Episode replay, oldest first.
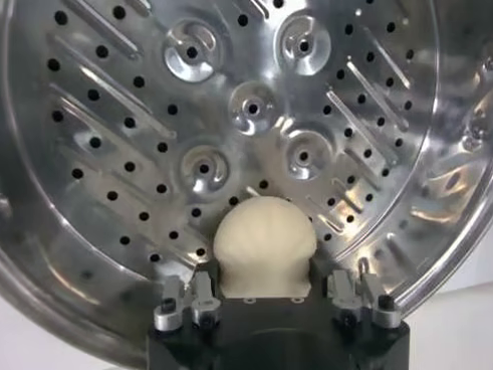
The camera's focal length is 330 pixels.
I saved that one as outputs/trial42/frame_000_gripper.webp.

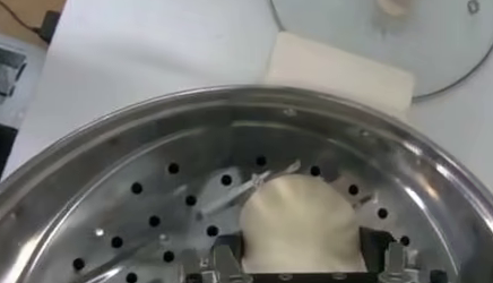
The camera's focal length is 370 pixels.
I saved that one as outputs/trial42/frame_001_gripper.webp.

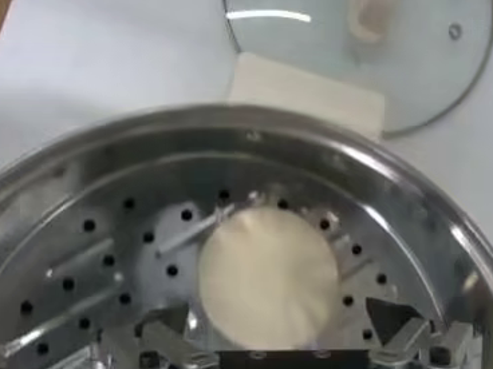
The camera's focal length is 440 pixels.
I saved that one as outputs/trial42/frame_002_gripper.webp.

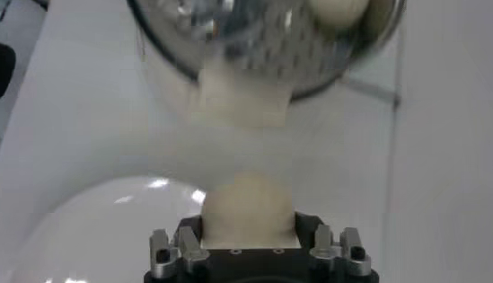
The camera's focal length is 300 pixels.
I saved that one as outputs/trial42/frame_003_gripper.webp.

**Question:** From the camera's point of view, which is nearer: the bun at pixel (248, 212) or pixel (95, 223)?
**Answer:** the bun at pixel (248, 212)

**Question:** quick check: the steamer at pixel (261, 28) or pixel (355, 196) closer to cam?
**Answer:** the steamer at pixel (261, 28)

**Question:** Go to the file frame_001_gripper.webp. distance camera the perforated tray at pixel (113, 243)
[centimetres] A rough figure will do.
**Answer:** 23 centimeters

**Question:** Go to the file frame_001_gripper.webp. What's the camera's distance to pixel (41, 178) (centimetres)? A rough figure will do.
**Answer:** 24 centimeters

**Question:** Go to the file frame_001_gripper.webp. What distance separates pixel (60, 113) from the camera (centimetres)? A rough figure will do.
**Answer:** 39 centimeters

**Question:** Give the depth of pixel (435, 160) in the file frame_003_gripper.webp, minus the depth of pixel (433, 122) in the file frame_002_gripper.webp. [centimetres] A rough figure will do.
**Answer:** 12 centimeters

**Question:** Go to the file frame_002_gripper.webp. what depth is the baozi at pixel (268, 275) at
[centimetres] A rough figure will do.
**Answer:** 21 centimeters

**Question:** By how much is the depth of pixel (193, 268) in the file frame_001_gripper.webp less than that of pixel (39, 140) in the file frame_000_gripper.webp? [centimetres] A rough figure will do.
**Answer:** 3 centimeters

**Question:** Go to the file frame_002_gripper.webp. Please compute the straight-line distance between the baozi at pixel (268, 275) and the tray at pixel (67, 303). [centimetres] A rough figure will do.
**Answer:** 11 centimeters

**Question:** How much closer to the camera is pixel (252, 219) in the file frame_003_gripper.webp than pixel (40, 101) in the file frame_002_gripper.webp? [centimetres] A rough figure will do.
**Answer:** 19 centimeters

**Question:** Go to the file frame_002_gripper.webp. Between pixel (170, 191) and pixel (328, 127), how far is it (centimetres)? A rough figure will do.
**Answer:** 10 centimeters

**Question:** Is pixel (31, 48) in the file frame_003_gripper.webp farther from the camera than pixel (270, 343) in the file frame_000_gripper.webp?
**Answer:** yes

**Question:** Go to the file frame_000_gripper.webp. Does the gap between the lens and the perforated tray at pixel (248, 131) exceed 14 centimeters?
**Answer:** yes

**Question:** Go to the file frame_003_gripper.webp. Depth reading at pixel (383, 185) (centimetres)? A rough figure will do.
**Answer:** 52 centimeters

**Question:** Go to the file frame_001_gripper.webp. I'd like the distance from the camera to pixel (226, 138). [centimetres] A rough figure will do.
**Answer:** 25 centimeters

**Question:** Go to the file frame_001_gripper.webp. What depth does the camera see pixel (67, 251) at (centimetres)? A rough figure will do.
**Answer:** 22 centimeters

